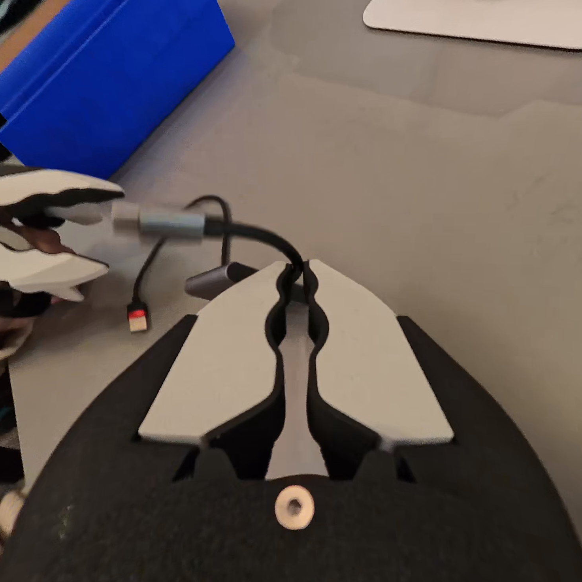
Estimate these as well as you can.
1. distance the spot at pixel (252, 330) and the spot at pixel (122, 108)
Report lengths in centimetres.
Around 39.8 centimetres
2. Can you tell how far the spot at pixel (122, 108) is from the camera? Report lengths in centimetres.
Around 36.7 centimetres
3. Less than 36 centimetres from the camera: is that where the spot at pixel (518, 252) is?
Yes
